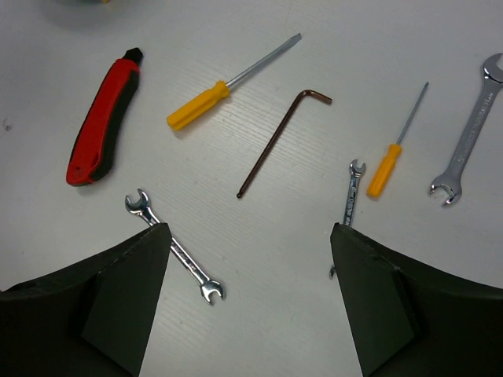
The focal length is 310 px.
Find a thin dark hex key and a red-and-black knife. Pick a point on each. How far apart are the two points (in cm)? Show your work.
Thin dark hex key: at (306, 93), depth ≈ 29.8 cm
Red-and-black knife: at (91, 159), depth ≈ 29.7 cm
Offset across the image ≈ 21.7 cm
Depth offset = 29.8 − 29.7 = 0.1 cm
Distance = √(offset across the image² + depth offset²) = √(21.7² + 0.1²) = 21.7 cm
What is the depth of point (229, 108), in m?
0.308
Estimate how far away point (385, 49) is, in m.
0.296
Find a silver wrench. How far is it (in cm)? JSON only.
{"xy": [449, 180], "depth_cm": 26.0}
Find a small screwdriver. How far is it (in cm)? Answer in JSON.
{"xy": [376, 188], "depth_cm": 26.4}
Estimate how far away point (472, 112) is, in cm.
27.1
